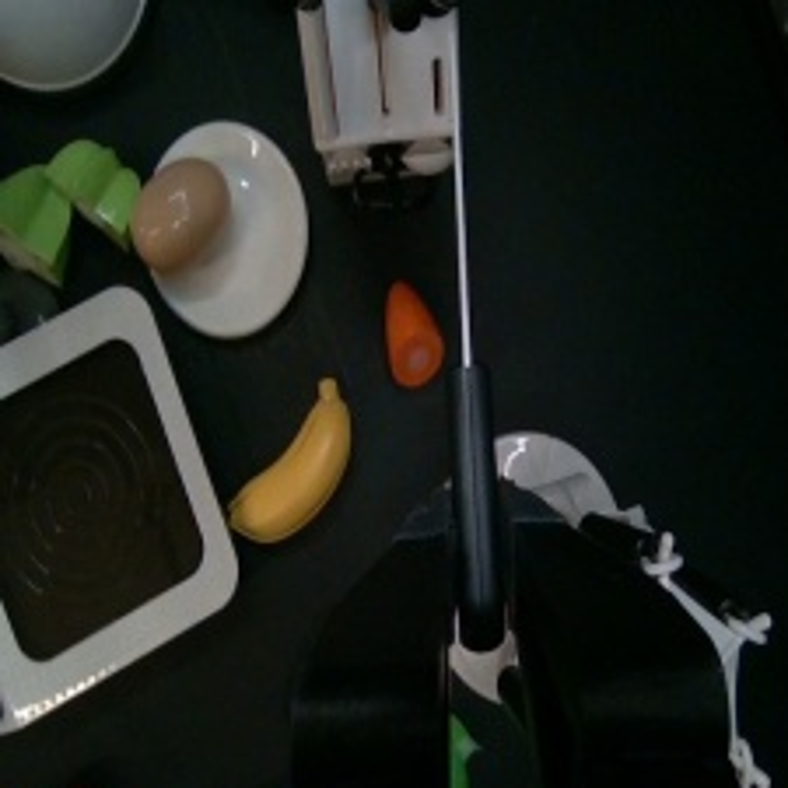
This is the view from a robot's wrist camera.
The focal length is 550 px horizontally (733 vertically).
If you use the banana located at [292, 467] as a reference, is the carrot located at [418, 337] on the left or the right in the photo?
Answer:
Right.
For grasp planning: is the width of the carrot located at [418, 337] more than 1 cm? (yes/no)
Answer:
Yes.
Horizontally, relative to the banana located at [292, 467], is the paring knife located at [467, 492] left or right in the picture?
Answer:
Right.
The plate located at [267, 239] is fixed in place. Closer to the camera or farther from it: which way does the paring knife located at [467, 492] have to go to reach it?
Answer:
Farther.
